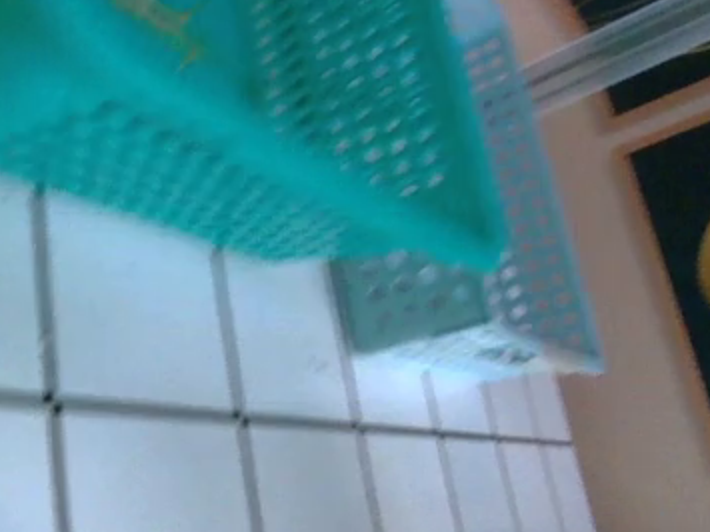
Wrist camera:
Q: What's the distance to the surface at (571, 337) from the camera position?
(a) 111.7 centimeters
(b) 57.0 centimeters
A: b
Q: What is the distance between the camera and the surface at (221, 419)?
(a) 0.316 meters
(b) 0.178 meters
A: a
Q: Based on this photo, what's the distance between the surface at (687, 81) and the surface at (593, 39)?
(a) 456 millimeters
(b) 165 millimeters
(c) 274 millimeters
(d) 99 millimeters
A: d
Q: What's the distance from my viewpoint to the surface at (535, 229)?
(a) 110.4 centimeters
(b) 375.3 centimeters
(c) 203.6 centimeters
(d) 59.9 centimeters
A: d
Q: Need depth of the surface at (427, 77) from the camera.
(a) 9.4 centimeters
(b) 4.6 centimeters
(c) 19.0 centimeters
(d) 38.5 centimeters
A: d
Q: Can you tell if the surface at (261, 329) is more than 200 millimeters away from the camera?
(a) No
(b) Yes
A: b
